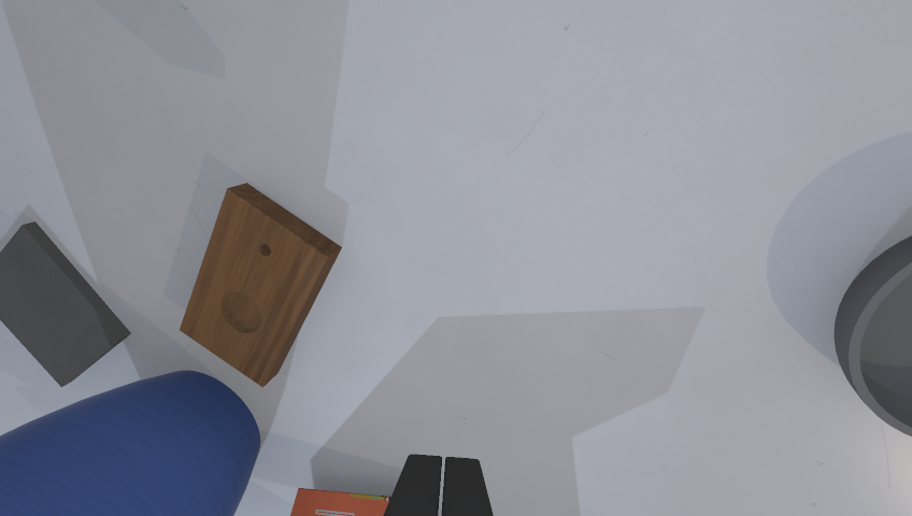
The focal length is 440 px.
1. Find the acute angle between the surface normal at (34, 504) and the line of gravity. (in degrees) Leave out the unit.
86
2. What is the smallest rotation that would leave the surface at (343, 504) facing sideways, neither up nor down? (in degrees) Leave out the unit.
33
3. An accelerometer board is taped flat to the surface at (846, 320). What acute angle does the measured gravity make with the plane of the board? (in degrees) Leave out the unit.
5
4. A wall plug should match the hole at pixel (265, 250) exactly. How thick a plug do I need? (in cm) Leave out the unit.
0.5
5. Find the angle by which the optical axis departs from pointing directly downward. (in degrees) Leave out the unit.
25
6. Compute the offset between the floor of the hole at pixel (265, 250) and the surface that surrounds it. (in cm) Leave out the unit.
0.5
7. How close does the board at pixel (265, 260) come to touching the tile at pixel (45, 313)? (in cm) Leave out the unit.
4.3
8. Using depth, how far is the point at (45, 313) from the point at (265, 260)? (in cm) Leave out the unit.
13.8
